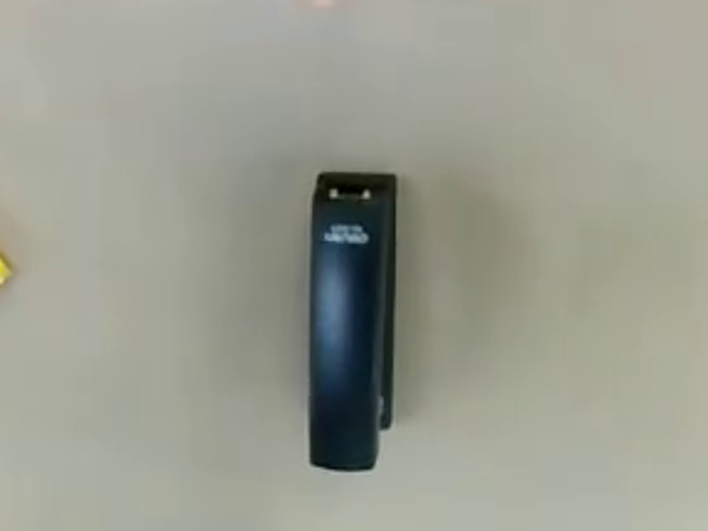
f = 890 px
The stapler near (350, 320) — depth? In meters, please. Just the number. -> 0.342
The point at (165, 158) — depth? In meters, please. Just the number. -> 0.375
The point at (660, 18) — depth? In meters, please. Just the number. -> 0.329
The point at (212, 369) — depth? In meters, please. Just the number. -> 0.411
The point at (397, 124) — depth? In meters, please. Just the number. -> 0.359
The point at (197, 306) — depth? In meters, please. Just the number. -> 0.399
